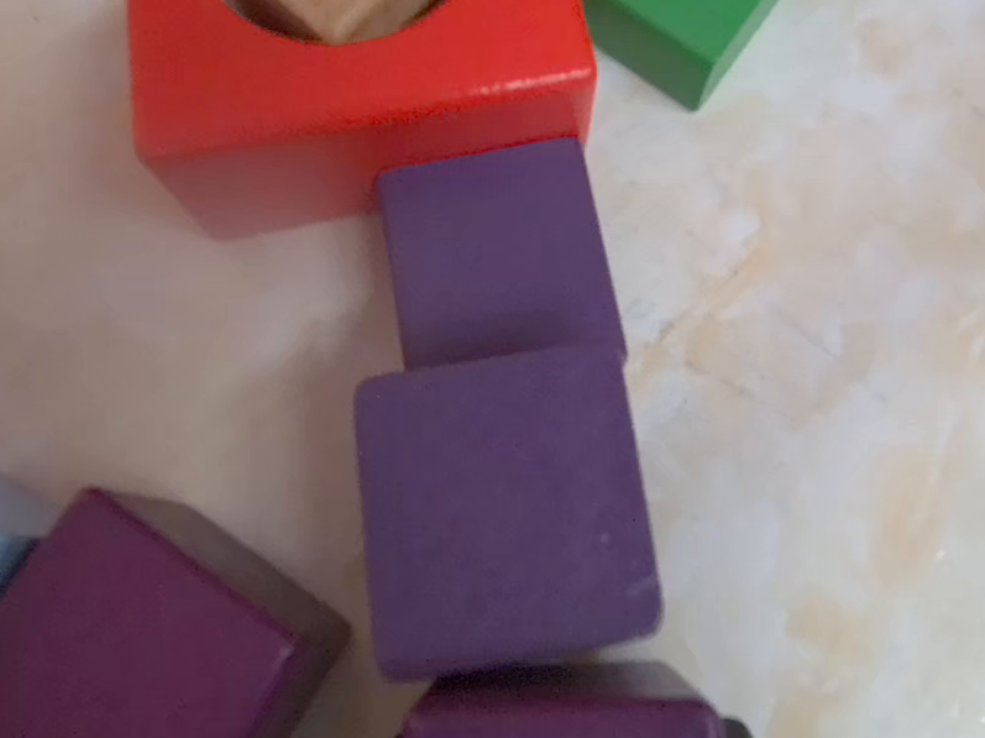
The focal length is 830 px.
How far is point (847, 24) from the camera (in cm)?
14.0
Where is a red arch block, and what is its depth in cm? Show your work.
Location: (268, 123)
Edge pixels: (133, 104), (587, 32)
Size in pixels = √((587 − 133)² + (104 − 32)²) = 460 px
Physical size ≈ 5.7 cm
Depth = focal length × physical size / size in pixels = 830 × 5.7 / 460 = 10.3 cm
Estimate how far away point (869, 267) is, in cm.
12.8
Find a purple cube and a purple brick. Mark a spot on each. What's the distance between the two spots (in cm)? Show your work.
Purple cube: at (499, 262), depth ≈ 10.9 cm
Purple brick: at (507, 524), depth ≈ 9.0 cm
Difference in the image plane ≈ 2.7 cm
Depth difference = 10.9 − 9.0 = 1.9 cm
Straight-line distance = √(difference in the image plane² + depth difference²) = √(2.7² + 1.9²) = 3.3 cm
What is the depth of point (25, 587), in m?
0.085
